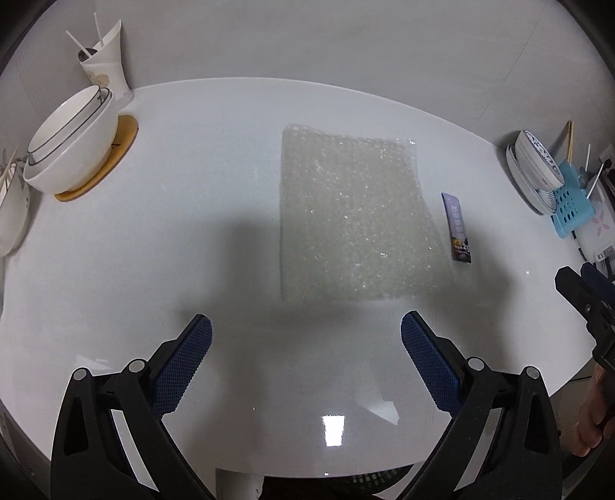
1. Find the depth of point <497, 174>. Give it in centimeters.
33.2 centimeters or so.
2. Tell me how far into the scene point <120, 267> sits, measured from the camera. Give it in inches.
Point <120, 267> sits about 7.4 inches away.
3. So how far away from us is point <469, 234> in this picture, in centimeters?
The depth is 25.6 centimeters.
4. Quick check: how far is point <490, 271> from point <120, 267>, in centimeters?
approx 43.4 centimeters
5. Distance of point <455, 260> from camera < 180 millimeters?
No.
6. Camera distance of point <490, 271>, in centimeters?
Roughly 23.9 centimeters.
